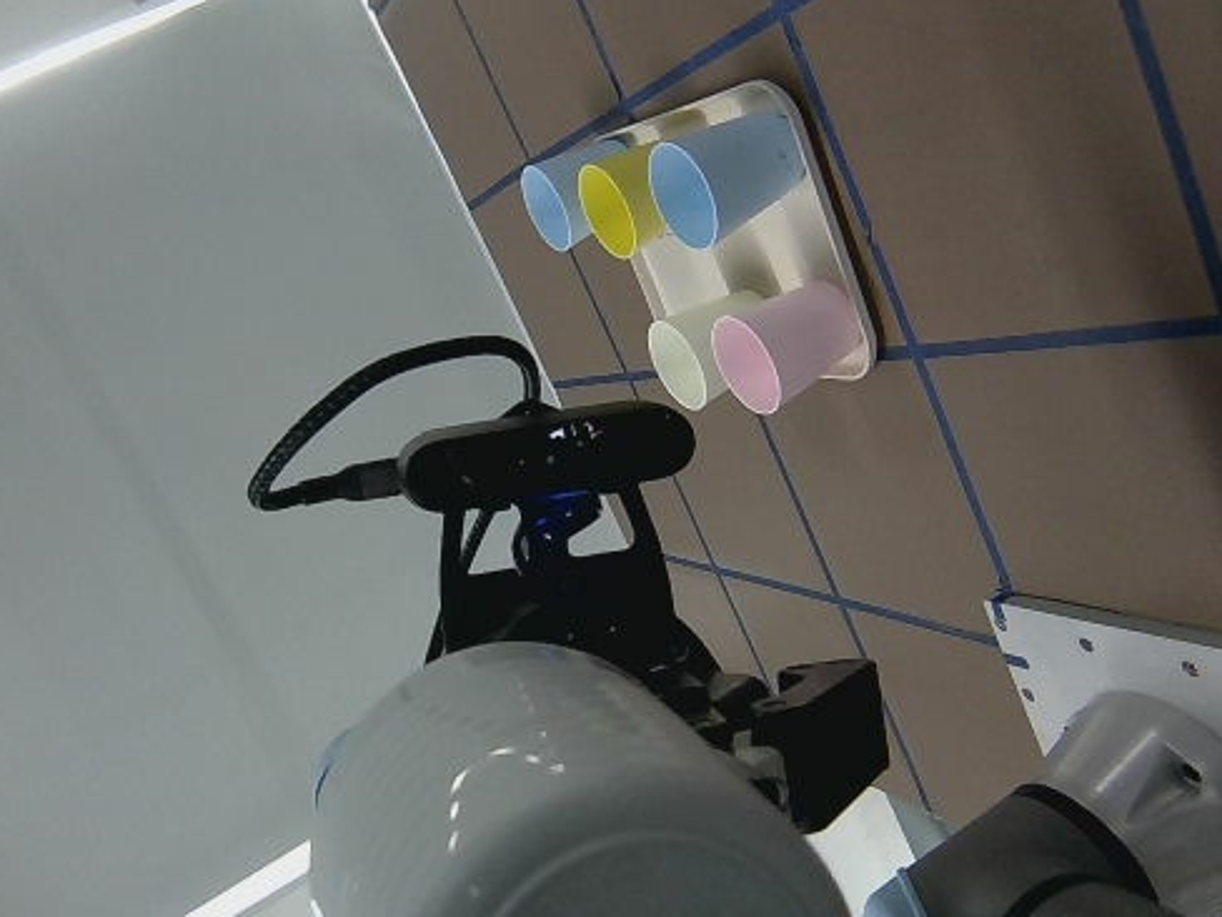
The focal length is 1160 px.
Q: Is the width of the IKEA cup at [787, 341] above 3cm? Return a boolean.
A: True
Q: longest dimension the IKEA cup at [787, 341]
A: 10.1cm.
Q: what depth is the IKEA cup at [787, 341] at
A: 78.6cm.
